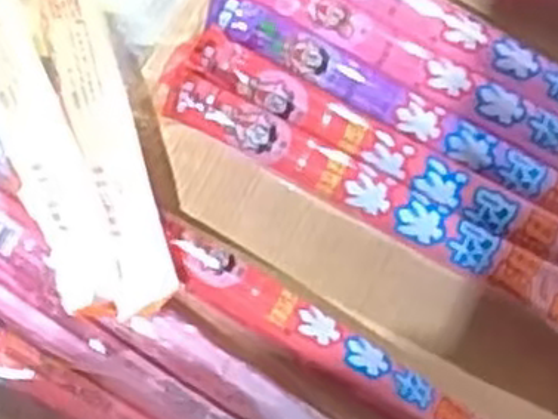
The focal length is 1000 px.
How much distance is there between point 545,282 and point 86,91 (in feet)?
0.79

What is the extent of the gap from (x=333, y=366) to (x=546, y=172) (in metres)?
0.14

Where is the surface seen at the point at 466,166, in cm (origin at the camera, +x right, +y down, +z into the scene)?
(9.2, -2.0, 49.4)

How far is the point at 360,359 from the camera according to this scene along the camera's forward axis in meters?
0.49

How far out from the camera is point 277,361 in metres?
0.49

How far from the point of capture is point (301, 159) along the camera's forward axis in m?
0.48

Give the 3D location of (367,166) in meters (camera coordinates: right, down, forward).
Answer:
(0.043, -0.020, 0.485)

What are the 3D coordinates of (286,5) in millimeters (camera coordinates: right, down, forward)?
(4, -97, 491)

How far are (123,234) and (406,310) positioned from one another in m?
0.15

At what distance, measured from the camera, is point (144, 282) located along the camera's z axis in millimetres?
474

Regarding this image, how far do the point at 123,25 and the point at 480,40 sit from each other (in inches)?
7.05

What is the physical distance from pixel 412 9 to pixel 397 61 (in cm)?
2.8

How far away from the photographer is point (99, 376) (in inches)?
18.53

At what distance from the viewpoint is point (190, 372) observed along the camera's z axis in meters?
0.48

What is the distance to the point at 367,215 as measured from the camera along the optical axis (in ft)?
1.59

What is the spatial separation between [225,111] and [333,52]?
0.197 ft

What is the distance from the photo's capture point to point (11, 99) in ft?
1.57

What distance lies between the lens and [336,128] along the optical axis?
48.6cm
